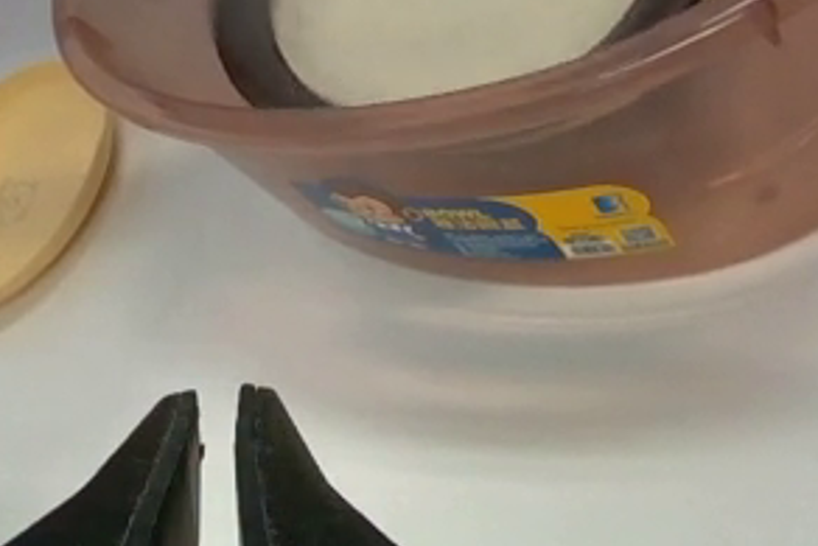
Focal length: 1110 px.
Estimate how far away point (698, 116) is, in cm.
32.9
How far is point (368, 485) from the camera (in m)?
0.459
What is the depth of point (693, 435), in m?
0.392
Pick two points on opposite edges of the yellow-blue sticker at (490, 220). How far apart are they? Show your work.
Actual span ≈ 13.3 cm
Edges: (328, 217), (664, 224)
Span in pixels = √((664 − 328)² + (224 − 217)²) = 336 px
